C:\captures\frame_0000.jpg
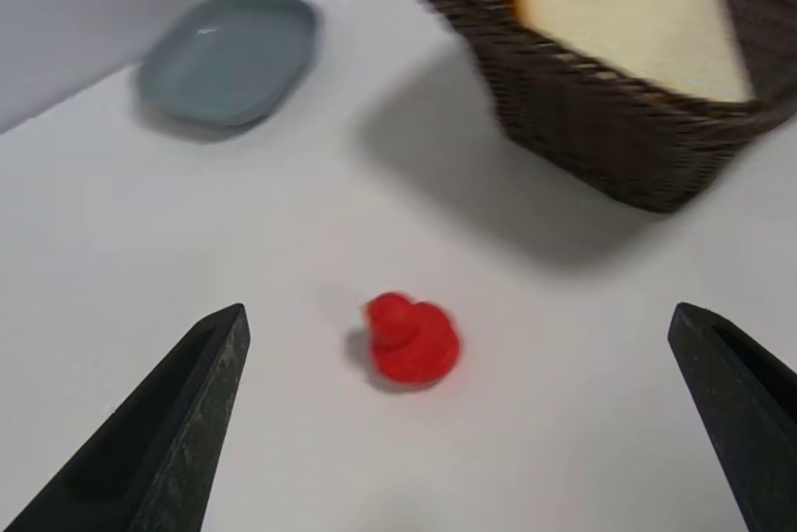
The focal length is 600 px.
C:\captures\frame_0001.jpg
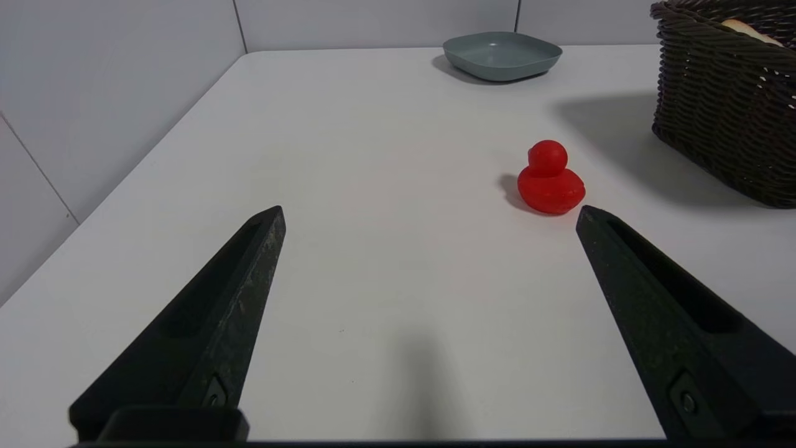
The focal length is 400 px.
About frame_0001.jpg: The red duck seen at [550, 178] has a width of 4 cm.
